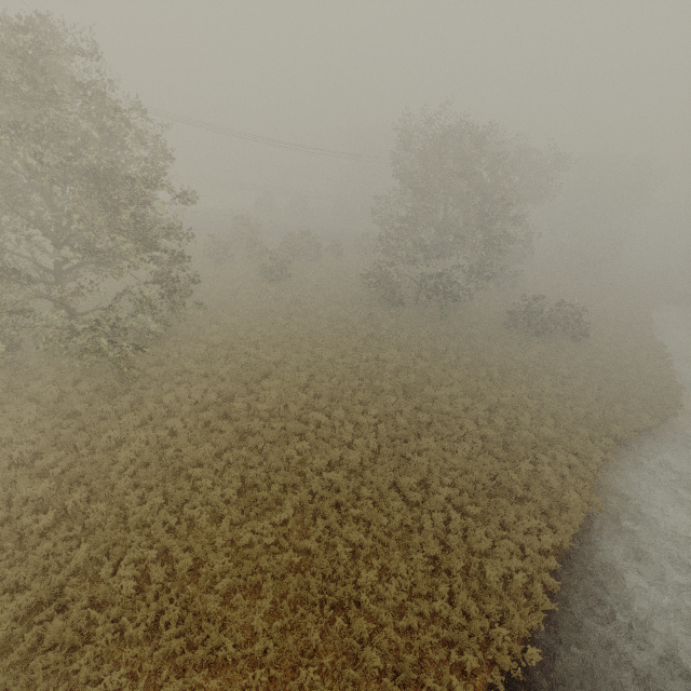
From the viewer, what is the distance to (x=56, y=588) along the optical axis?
9.25 metres

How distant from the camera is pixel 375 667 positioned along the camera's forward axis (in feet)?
30.8

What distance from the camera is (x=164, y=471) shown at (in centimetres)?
1334

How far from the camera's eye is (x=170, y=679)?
8.31 m

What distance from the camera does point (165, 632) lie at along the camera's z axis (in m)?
8.98

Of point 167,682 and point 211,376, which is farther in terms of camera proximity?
point 211,376

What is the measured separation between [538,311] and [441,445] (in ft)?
60.9

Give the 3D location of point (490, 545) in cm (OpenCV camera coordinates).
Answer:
(542, 747, 1289)

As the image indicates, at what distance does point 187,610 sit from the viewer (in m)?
9.78

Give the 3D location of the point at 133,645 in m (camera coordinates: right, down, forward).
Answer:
(-5.51, 7.78, 8.98)

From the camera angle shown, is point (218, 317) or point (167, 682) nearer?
point (167, 682)

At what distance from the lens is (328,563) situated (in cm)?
1123

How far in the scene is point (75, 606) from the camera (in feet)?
30.2

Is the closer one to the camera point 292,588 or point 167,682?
point 167,682

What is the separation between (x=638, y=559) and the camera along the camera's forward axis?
1367 cm

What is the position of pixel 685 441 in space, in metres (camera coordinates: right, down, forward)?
(20.75, 5.84, 21.11)

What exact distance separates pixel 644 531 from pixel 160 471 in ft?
66.3

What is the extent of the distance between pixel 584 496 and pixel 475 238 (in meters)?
19.1

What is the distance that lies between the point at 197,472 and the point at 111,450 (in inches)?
147

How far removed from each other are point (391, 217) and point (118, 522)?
95.0ft

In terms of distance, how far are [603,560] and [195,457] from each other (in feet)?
53.7

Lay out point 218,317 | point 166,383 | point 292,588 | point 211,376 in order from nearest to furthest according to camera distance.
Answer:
point 292,588
point 166,383
point 211,376
point 218,317

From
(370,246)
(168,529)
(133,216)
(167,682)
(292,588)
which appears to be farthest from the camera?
(370,246)
